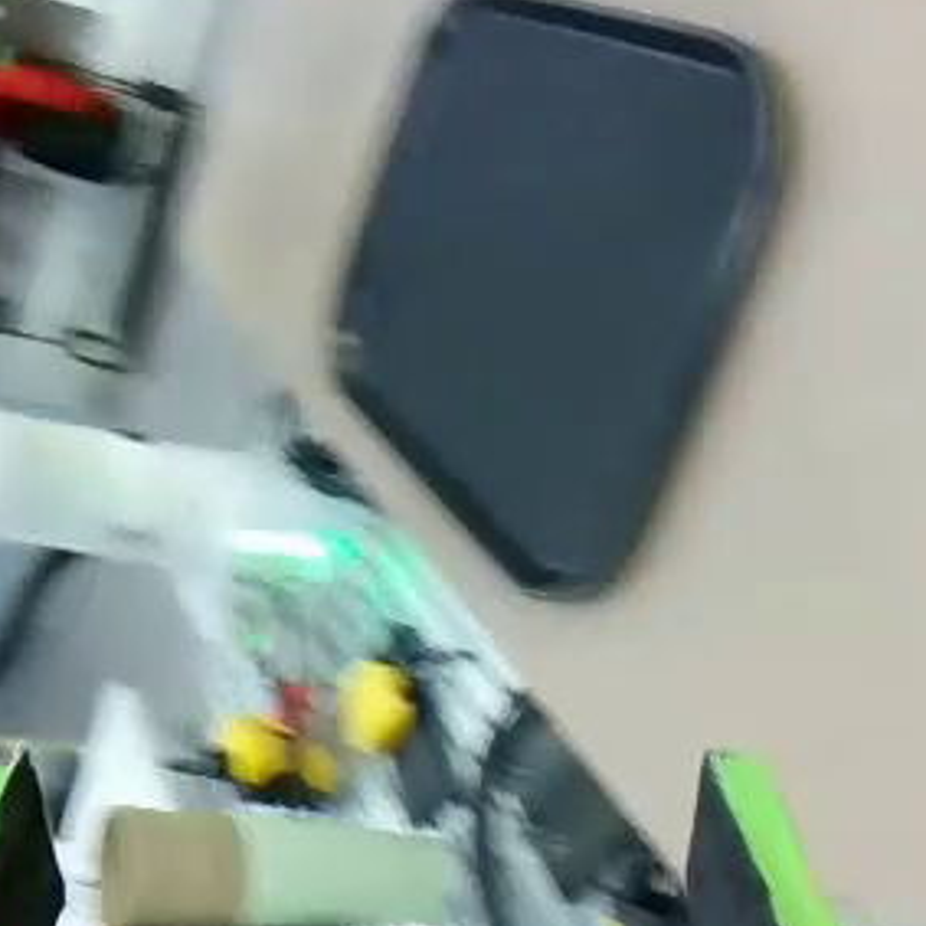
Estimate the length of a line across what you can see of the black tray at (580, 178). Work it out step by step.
Physical span ≈ 26.2 cm
Edge pixels: (464, 522), (636, 21)
Span in the image = √((636 - 464)² + (522 - 21)²) = 530 px
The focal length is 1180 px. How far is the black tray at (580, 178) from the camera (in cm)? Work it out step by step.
Depth = focal length · physical span / span in the image = 1180 · 26.2 / 530 = 58.3 cm
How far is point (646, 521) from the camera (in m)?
0.487
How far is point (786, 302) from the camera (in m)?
0.432
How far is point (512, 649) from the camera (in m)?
0.557
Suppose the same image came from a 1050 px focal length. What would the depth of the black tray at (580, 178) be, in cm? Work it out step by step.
Depth = focal length · physical span / span in the image = 1050 · 26.2 / 530 = 51.9 cm
